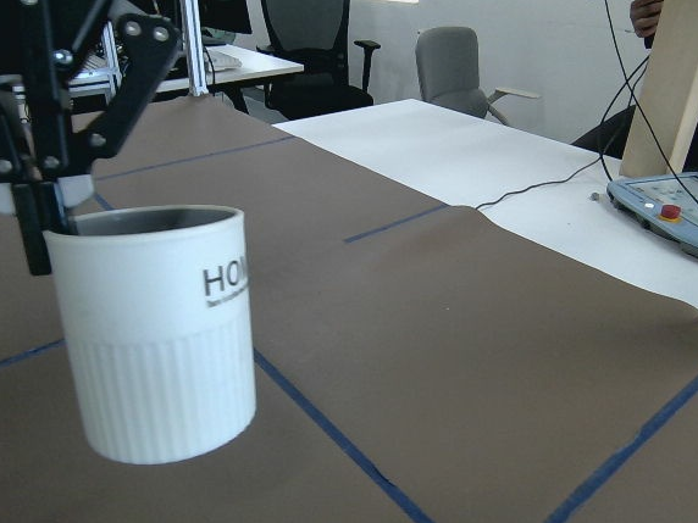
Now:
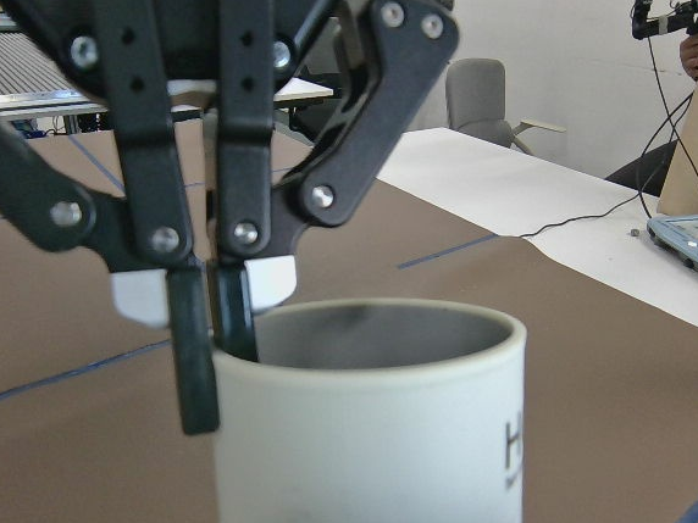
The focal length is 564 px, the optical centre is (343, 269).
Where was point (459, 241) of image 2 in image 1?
[408, 213]
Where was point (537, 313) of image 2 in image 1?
[479, 280]
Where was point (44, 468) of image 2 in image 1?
out of view
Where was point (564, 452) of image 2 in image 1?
[489, 414]
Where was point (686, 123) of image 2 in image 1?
[643, 85]
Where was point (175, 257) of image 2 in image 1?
moved
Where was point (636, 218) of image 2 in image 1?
[597, 182]
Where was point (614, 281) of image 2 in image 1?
[570, 245]
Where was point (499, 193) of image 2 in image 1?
[463, 163]
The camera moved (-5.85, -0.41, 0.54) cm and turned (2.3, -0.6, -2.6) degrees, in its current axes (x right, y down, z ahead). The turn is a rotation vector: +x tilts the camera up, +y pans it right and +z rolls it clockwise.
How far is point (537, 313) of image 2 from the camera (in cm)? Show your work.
In image 1: (479, 280)
Lens distortion: small
Without the rotation = (479, 280) rotated by (-2.3, 0.6, 2.6) degrees = (484, 309)
Shift in x = 484 − 537 = -53 px
Pixels from centre = 484 − 343 = 141 px
Depth = (focal length × move right − pixels from centre × move ahead) ÷ shift = (564 × (-5.85) − 141 × 0.54) ÷ (-53) = (-3299.4 − 76.14) ÷ (-53) = -3375.54 ÷ (-53) = 63.7 cm
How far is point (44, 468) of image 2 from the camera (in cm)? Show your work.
In image 1: out of view, so can't triangulate
Depth ≈ 41.2 cm
